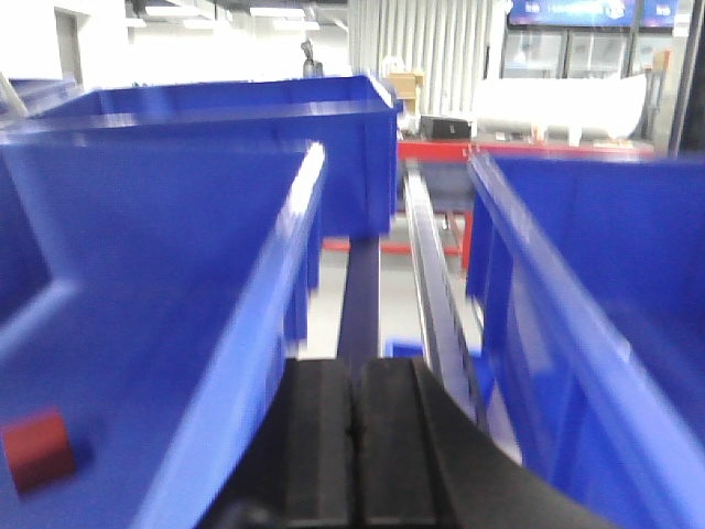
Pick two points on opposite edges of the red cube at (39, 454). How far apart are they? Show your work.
Physical size ≈ 4.5 cm
Edge pixels: (28, 419), (49, 483)
Apparent size = √((49 − 28)² + (483 − 419)²) = 67 px
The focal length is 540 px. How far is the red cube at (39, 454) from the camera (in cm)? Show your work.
Depth = focal length × physical size ÷ apparent size = 540 × 4.5 ÷ 67 = 36.3 cm
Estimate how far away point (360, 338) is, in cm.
51.3
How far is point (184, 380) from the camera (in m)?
0.473
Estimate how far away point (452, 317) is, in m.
0.594
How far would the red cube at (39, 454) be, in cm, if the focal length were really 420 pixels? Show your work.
Depth = focal length × physical size ÷ apparent size = 420 × 4.5 ÷ 67 = 28.2 cm
